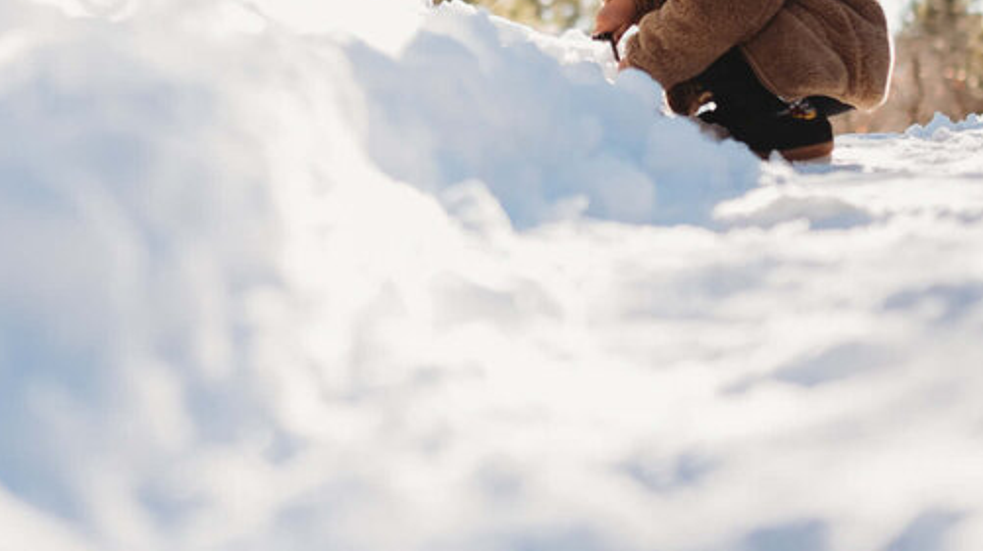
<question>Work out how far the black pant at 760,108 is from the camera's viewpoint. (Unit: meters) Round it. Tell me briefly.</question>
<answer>The depth is 2.0 metres.</answer>
